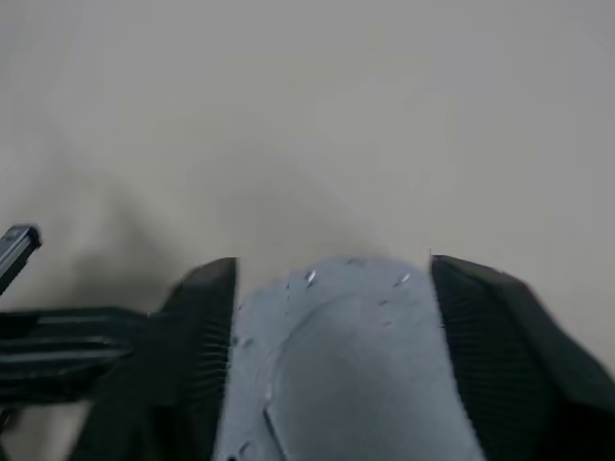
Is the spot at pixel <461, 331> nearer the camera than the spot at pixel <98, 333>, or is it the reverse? The spot at pixel <461, 331>.
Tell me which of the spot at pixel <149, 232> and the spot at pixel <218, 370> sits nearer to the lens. The spot at pixel <218, 370>.
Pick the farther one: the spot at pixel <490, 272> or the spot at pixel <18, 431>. The spot at pixel <18, 431>.
